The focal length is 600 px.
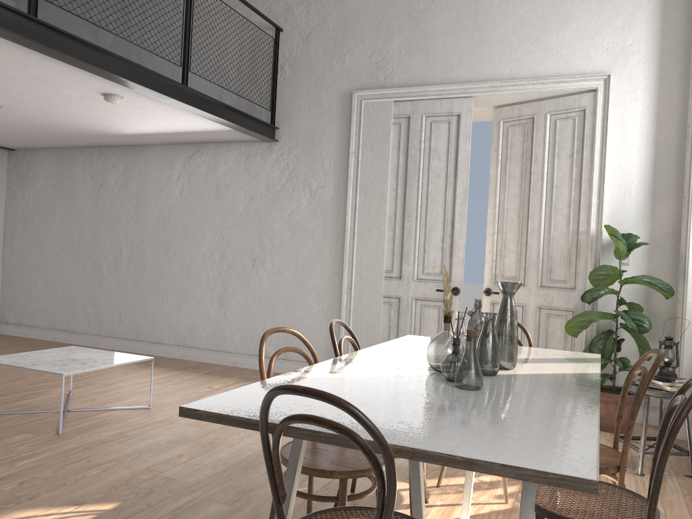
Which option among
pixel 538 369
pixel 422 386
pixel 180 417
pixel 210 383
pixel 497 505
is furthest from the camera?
pixel 210 383

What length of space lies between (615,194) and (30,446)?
15.6 ft

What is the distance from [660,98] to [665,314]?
1794 mm

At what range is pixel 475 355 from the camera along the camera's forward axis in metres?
2.16

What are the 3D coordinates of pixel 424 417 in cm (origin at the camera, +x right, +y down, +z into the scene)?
(23, 44, 172)

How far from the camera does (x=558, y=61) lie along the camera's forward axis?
209 inches

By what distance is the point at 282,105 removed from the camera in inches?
252

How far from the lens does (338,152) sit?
612 cm

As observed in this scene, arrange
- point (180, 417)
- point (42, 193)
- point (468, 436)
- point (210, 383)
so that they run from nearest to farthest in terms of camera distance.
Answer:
point (468, 436) < point (180, 417) < point (210, 383) < point (42, 193)

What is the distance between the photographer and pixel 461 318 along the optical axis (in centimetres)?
288

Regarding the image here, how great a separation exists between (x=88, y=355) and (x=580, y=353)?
11.4 feet

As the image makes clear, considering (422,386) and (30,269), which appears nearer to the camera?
(422,386)

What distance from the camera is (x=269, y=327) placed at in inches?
252

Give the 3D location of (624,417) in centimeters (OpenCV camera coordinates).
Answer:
(213, 117, 458)

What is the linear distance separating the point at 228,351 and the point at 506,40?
167 inches

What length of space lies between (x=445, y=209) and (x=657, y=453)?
3.82 m

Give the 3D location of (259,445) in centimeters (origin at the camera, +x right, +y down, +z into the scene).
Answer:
(-56, 116, 386)

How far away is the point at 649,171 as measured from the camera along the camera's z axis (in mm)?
5001

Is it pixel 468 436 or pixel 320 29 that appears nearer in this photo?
pixel 468 436

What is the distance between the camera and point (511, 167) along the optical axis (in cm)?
578

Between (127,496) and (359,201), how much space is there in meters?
3.75

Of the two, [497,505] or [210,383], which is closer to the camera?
[497,505]

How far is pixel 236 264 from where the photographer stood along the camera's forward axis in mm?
6583
